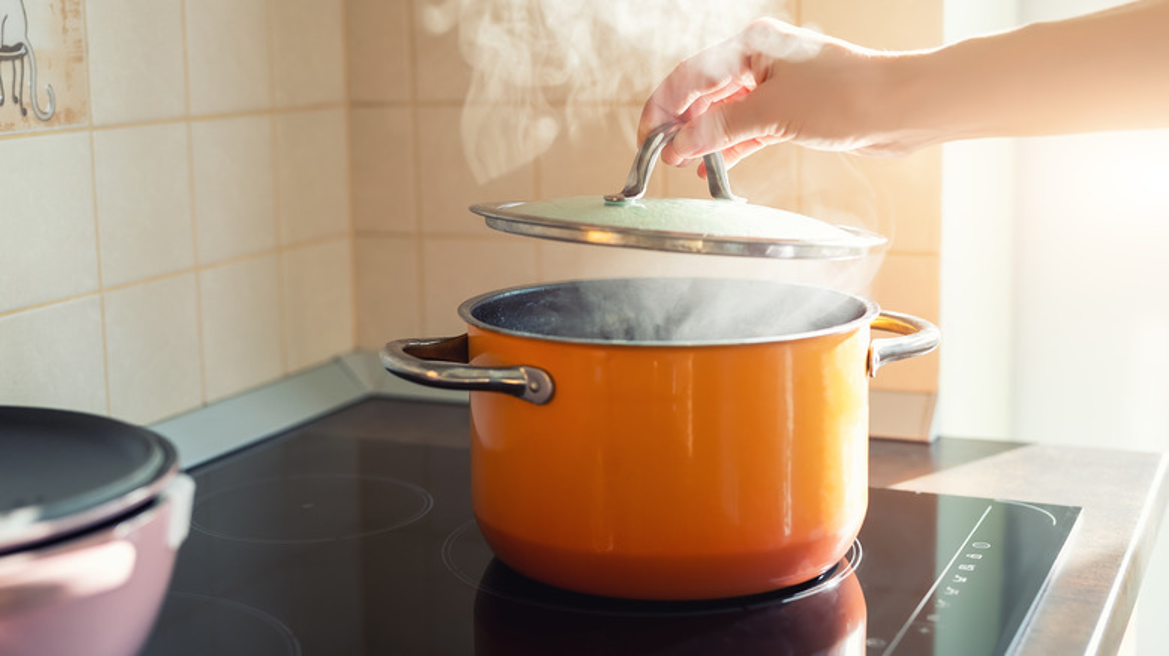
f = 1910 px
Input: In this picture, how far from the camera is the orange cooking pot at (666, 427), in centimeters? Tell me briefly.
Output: About 94.0 centimeters from the camera.
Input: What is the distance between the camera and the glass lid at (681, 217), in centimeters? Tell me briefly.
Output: Close to 96.9 centimeters.
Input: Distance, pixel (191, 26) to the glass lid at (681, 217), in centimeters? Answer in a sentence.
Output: The distance is about 46.2 centimeters.
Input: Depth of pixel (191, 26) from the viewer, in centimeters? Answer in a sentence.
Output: It's about 127.6 centimeters away.
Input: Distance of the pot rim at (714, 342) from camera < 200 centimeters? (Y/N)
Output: Y
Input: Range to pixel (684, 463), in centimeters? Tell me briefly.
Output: About 94.2 centimeters from the camera.
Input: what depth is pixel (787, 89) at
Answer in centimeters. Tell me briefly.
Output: Somewhere near 103.4 centimeters.
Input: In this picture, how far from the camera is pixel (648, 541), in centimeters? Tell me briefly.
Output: Depth: 94.9 centimeters.
